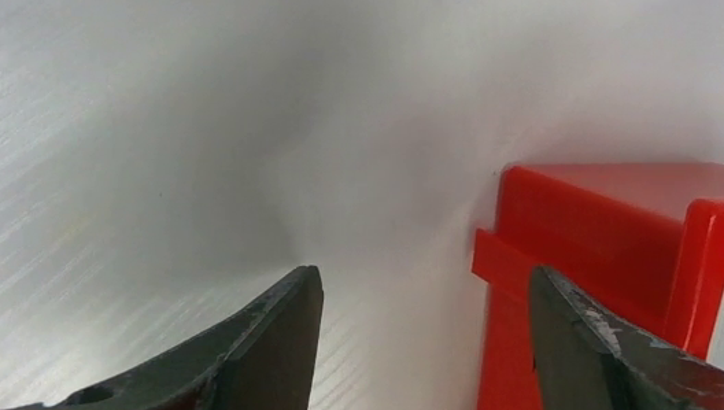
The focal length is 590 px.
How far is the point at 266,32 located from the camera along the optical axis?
0.141 metres

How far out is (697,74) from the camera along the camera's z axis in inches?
7.97

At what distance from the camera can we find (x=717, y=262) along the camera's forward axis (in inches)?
4.25

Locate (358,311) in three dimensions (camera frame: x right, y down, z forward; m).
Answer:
(0.000, 0.031, 0.171)

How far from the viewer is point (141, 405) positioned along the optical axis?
0.234ft

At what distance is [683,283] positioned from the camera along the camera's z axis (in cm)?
11.0

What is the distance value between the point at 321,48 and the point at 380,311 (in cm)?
7.6

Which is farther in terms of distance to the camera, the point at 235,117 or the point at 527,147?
the point at 527,147

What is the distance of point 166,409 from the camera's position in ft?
0.225

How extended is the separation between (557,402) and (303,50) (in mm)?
98

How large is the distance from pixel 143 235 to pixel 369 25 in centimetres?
7.4

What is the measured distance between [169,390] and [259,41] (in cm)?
8.8

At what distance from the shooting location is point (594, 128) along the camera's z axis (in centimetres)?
18.9

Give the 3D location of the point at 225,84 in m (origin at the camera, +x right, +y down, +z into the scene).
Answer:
(-0.031, -0.028, 0.141)

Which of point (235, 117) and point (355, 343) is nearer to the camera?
point (235, 117)

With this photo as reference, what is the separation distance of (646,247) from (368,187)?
0.073 metres

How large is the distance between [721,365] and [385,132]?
0.098 meters

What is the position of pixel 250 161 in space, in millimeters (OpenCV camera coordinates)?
(-26, -11, 148)

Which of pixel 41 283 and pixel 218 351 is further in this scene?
pixel 41 283

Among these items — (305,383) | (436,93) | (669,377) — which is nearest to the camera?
(669,377)

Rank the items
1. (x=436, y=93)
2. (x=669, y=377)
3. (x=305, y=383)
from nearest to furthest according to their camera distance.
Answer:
(x=669, y=377)
(x=305, y=383)
(x=436, y=93)

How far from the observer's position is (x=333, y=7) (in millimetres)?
146

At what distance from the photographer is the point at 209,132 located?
142mm
